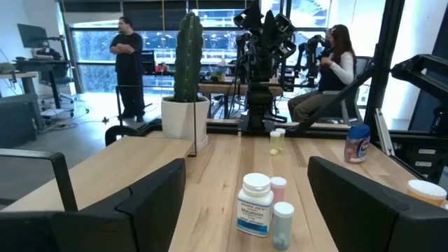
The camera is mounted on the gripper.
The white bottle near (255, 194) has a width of five centimetres.
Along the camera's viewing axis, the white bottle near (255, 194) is thirty-one centimetres out.
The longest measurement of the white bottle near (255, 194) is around nine centimetres.
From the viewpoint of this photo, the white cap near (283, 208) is thirty centimetres away.
